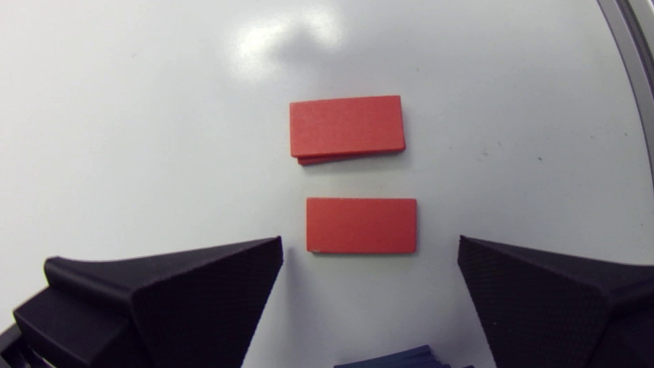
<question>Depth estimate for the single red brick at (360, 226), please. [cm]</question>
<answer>11.7 cm</answer>
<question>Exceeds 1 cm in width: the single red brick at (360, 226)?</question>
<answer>Yes</answer>
